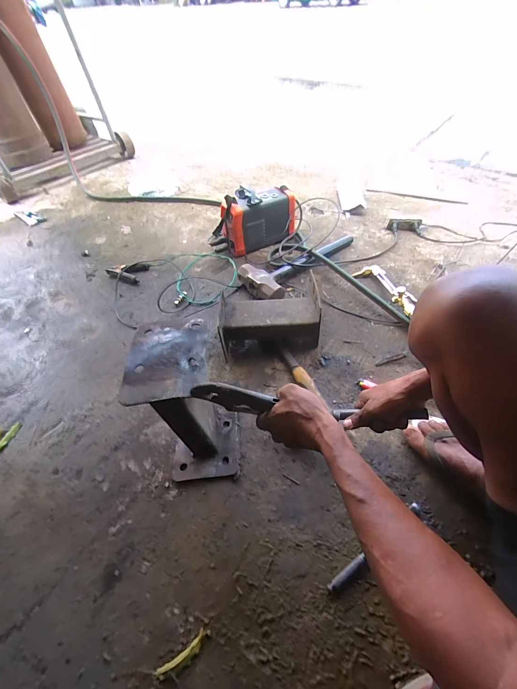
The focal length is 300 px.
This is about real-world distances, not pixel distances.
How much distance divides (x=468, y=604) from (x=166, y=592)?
17.54 inches

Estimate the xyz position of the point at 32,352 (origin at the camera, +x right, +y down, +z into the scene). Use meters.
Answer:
(-0.591, 0.021, 0.826)

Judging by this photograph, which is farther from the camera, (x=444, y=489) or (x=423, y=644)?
(x=444, y=489)

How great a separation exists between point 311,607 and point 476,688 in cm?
32.4

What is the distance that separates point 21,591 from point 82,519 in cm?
11.4

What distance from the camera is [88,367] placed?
77.9cm

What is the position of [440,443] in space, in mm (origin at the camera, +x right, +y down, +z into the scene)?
(330, 177, 527)

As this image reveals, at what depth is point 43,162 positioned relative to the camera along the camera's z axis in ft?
4.759

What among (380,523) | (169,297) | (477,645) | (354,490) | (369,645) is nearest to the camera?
(477,645)

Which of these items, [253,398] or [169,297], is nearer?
[253,398]

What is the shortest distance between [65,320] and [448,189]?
1.764m

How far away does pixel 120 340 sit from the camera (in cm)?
82.8

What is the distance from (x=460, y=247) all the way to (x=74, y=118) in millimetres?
1822

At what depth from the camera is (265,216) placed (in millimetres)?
959

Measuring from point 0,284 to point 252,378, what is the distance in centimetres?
92.0

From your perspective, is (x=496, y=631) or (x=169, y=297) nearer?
(x=496, y=631)

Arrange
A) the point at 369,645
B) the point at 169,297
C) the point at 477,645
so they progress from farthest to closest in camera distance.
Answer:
the point at 169,297 → the point at 369,645 → the point at 477,645

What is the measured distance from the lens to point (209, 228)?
1.178 meters

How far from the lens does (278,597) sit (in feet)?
1.507

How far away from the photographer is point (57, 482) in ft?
1.992

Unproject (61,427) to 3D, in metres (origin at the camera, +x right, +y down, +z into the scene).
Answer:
(-0.425, 0.181, 0.680)

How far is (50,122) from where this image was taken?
1356 mm

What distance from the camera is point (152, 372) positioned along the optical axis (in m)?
0.464
